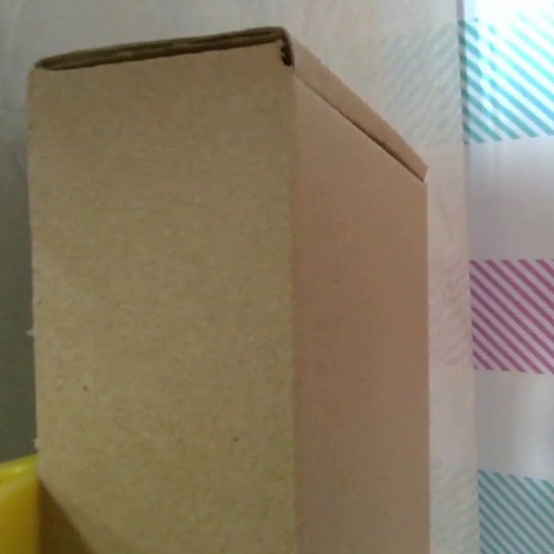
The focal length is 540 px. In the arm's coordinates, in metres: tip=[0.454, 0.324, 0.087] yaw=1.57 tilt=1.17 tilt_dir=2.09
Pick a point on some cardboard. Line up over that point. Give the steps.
Cardboard: at (232, 266)
Where the gripper would land: (353, 477)
Gap right in the image: about -0.028 m
Gap up in the image: about 0.036 m
Image right, in the arm's axes = (cos(yaw), sin(yaw)) = (cos(1.57), sin(1.57)) = (0.001, 1.000)
Image up, in the arm's axes = (-sin(yaw), cos(yaw)) = (-1.000, 0.001)
Move = gap right * image right + gap up * image up = -0.028 * (0.001, 1.000) + 0.036 * (-1.000, 0.001) = (-0.036, -0.028) m
Goal = tip + move = (0.454, 0.324) + (-0.036, -0.028) = (0.418, 0.296) m
Distance to move = sqrt((-0.036)^2 + (-0.028)^2) = 0.046 m
Lined up before moving (within 0.02 m)? 0.046 >= 0.02, so no
